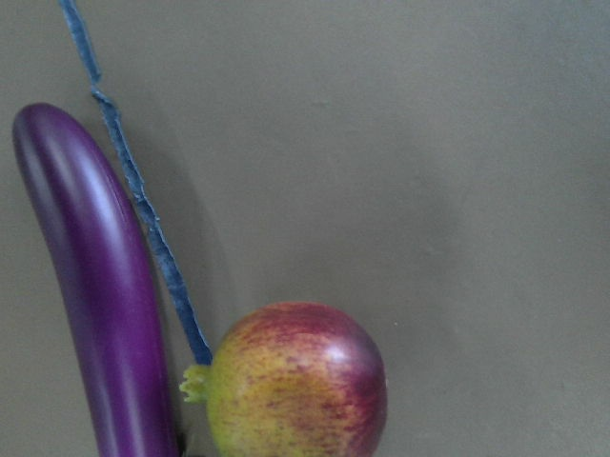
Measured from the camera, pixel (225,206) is 23.8cm away.
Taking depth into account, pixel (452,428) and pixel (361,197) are 12.8cm apart.
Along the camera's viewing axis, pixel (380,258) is 22.9cm out.
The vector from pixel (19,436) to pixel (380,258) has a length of 23.5cm.
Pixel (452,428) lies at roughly 22.6cm from the camera.
